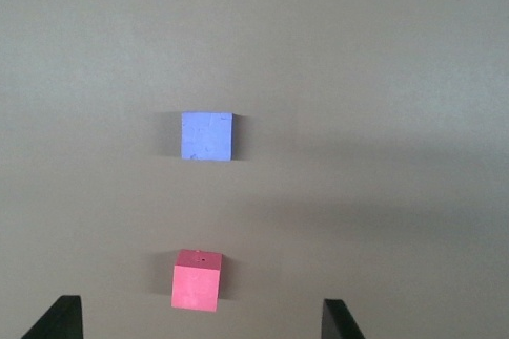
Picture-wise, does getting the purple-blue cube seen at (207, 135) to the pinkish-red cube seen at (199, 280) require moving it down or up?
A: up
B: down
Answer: B
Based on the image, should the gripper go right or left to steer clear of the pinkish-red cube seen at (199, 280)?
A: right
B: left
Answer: A
